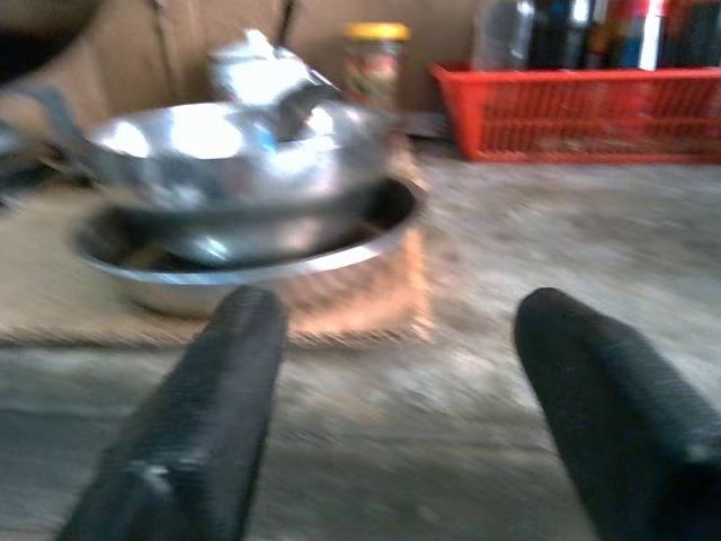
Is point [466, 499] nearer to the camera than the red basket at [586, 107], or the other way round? point [466, 499]
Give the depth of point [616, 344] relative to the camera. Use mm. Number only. 71
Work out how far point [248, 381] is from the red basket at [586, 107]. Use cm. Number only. 43.5
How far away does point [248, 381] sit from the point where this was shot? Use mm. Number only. 71
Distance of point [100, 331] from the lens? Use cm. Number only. 18.1
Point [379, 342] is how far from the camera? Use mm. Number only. 186
